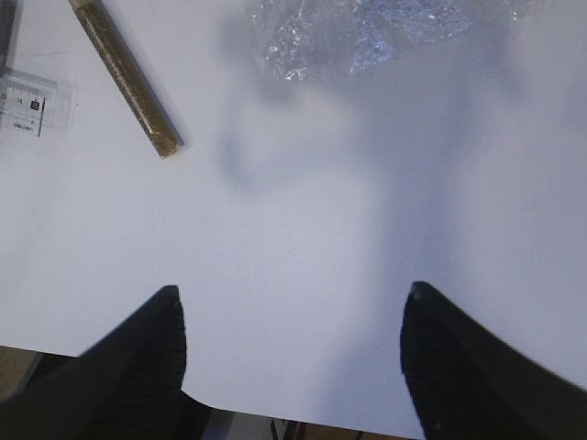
Please report the distance between the lens and the point at (70, 256). Roughly 31.5 centimetres.
Is the point at (339, 370) nearer to the camera than the point at (79, 369), or the other way round? The point at (79, 369).
How far is the point at (385, 171) from where the picture was taken? Roughly 28.3 centimetres.
Range to the point at (70, 263)? Roughly 31.6 centimetres.
I want to know how far the point at (192, 193) is from the camera. Roughly 29.7 centimetres.
how far apart the point at (192, 193) and the point at (79, 369) Roughly 22.4 centimetres.
The point at (24, 258) is how far from the camera? Roughly 31.8 centimetres.
